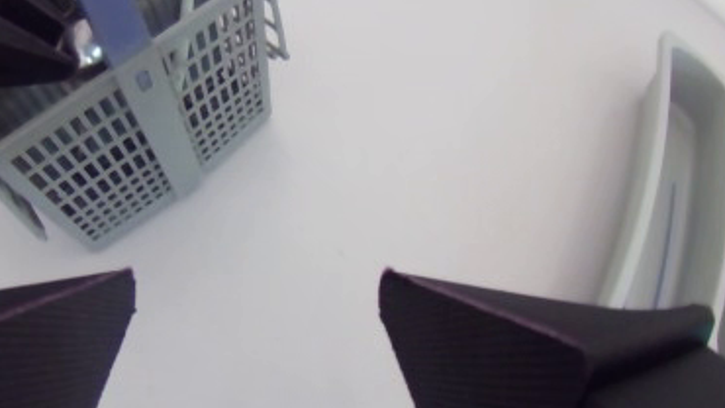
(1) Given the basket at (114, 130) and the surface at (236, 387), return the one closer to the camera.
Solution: basket at (114, 130)
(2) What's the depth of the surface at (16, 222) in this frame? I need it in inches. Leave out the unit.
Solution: 8.7
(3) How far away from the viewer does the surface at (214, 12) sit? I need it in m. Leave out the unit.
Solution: 0.166
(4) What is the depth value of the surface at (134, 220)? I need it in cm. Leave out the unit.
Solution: 22.6
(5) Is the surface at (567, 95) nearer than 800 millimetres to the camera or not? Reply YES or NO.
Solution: YES
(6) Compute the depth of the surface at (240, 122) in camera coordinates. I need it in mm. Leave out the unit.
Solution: 246
